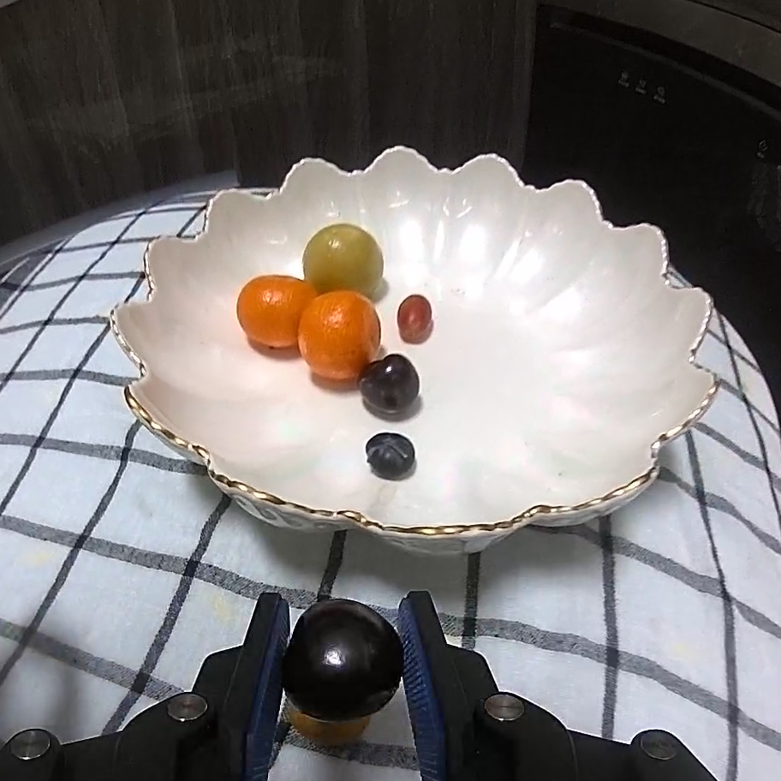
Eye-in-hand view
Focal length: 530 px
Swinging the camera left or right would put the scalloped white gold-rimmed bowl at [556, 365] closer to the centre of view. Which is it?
Right
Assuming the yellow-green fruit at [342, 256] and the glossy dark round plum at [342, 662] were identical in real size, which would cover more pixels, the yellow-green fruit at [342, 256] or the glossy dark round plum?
The glossy dark round plum
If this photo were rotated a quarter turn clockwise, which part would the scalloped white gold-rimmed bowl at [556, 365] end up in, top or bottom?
Bottom
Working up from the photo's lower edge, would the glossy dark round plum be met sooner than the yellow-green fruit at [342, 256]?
Yes
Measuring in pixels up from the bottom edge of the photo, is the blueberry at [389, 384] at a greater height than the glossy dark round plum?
Yes
